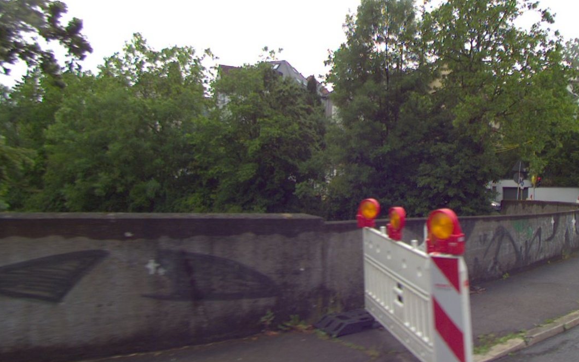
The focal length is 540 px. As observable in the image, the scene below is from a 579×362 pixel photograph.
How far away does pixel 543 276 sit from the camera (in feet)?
28.8

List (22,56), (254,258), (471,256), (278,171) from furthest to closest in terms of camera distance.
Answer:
(278,171) → (22,56) → (471,256) → (254,258)

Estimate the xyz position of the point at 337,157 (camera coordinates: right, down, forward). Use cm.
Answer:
(286, -131, 3188)

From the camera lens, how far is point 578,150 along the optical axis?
42.3 m

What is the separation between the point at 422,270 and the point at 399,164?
25.2 metres

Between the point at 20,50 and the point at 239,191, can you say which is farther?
the point at 239,191

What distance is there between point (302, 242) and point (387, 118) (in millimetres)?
26300

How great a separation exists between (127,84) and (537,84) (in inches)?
1474

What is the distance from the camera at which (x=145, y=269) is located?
5022 millimetres

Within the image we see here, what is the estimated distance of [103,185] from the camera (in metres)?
45.1

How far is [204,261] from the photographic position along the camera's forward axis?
5.23 meters

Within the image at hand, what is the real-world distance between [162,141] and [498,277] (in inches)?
1558

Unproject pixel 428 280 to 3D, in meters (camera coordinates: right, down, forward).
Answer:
(1.85, 1.28, 7.05)

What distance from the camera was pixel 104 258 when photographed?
193 inches

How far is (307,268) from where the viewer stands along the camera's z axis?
5.74 meters

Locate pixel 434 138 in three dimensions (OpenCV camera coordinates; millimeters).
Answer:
(8056, -2297, 29614)

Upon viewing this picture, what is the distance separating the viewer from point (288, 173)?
127ft

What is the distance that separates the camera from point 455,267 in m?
7.47

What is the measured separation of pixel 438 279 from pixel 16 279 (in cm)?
495

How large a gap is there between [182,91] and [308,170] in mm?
12752

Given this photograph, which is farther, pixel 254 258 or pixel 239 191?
pixel 239 191

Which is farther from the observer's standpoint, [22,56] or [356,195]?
[356,195]

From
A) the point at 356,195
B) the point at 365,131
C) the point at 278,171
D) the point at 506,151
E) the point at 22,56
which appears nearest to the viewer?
the point at 22,56
